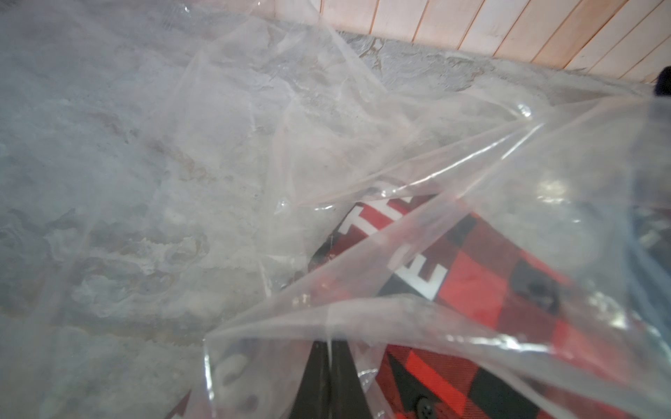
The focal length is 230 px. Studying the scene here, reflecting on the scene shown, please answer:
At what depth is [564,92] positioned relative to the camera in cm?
32.6

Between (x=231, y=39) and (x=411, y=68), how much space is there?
21.6 centimetres

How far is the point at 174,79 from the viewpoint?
229 millimetres

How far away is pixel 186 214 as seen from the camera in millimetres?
177

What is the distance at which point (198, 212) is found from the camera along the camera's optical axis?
0.179 metres

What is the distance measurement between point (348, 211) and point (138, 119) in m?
0.198

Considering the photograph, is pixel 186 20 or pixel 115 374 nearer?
pixel 115 374

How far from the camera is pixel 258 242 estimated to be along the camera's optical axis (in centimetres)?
17.6

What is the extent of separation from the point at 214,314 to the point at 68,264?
0.100 m

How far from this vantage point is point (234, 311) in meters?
0.155

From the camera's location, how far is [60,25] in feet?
0.786

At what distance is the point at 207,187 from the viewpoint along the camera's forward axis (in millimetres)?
188

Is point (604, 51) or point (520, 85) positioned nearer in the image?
point (520, 85)

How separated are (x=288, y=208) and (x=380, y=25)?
0.309 metres

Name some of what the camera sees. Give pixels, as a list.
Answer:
- clear vacuum bag (472, 163)
- red plaid shirt (472, 276)

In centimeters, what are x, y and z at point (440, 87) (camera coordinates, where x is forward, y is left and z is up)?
(28.7, -13.5, 14.5)

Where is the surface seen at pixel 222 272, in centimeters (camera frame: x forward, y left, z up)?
(16.4, 7.5, -3.8)

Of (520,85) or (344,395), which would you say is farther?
(520,85)
